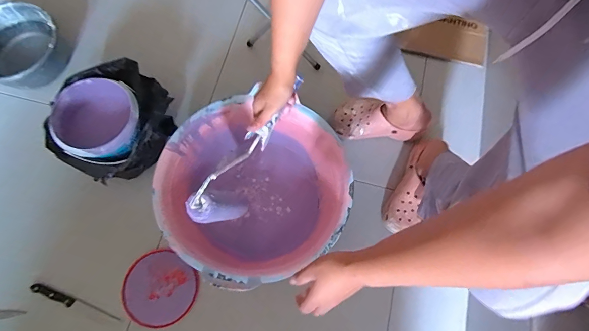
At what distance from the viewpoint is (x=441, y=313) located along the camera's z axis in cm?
79.4

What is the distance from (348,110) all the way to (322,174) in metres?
0.200

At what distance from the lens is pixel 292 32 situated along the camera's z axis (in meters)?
0.471

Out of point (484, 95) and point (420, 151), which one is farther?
point (484, 95)

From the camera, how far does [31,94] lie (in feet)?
3.026

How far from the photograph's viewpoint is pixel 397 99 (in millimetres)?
728

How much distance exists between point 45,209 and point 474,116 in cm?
155.4

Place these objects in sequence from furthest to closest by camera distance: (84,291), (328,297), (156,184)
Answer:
(84,291), (156,184), (328,297)

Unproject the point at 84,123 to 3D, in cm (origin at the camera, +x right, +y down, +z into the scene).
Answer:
(-46.3, -9.3, 70.9)

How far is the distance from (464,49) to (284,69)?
2.452 ft

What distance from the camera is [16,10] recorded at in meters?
0.834

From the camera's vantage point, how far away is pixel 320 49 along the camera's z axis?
65.2cm

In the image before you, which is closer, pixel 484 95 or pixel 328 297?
pixel 328 297

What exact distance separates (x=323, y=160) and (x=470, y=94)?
560 mm

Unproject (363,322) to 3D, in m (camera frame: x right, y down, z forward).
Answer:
(0.204, 0.464, 0.946)

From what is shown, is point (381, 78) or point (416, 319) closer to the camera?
point (381, 78)

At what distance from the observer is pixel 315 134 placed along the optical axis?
2.536 feet

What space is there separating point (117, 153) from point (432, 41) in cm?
94.4

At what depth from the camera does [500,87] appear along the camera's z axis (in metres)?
0.952

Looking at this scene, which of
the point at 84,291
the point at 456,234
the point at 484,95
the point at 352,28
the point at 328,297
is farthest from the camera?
the point at 484,95

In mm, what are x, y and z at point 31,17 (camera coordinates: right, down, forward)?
(-706, -399, 862)

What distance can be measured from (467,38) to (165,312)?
3.749 ft

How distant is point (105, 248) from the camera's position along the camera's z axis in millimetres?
785
